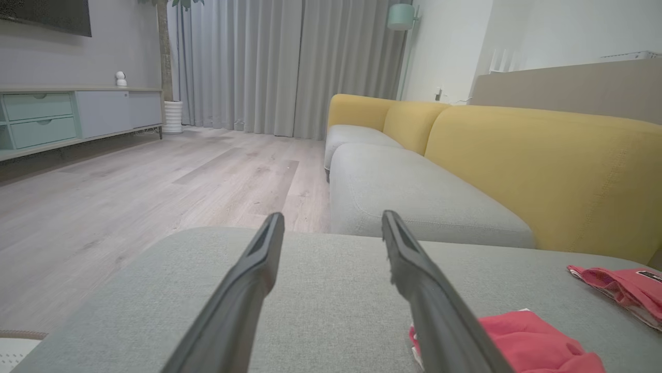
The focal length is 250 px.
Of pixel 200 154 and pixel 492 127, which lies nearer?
pixel 492 127

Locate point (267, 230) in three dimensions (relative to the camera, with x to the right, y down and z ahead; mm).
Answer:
(-24, 12, 94)

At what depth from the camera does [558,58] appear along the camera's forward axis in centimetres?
124.4

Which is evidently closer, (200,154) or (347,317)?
(347,317)

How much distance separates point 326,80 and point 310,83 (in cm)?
23.7

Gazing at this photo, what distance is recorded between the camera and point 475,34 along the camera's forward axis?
176.7 cm

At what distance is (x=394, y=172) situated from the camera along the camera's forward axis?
3.334 feet

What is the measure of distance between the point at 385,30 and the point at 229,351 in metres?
4.182

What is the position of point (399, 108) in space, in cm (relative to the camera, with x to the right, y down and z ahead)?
(65.2, -84.9, 239.1)

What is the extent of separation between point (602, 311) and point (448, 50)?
8.005 ft

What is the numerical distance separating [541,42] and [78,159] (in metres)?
3.166

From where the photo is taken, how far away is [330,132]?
2415 mm

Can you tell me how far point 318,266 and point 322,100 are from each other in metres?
3.680

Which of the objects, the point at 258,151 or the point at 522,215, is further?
the point at 258,151

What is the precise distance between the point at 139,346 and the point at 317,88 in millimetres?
3833

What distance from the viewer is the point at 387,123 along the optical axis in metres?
2.752

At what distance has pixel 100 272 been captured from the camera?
808 millimetres

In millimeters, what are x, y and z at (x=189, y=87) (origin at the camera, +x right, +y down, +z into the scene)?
(-2016, -1560, 3539)

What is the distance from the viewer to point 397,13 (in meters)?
2.896

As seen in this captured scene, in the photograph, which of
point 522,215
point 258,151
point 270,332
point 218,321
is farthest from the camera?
point 258,151

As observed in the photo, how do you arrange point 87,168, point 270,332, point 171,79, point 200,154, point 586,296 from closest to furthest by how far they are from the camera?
point 270,332
point 586,296
point 87,168
point 200,154
point 171,79

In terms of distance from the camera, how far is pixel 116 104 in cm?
198.0

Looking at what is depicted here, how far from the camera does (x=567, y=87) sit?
1.029 metres
